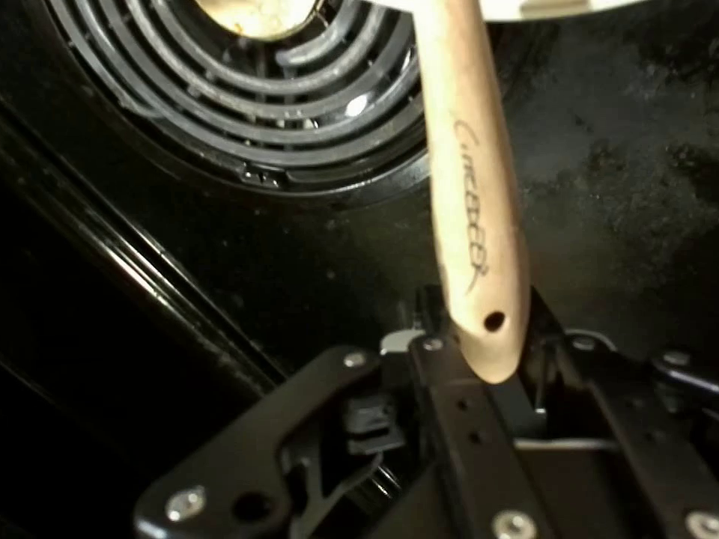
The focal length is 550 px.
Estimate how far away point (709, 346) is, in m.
0.307
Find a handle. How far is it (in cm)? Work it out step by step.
Position in the image: (479, 238)
Opposite edges: (431, 195), (516, 183)
Size in the image = sqrt((516 - 431)^2 + (195 - 183)^2) = 86 px
Physical size ≈ 2.1 cm
Depth = focal length * physical size / size in the image = 550 * 2.1 / 86 = 13.4 cm
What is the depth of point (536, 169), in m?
0.264
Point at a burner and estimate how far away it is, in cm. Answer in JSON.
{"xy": [279, 102], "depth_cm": 25.6}
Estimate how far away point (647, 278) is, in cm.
28.8
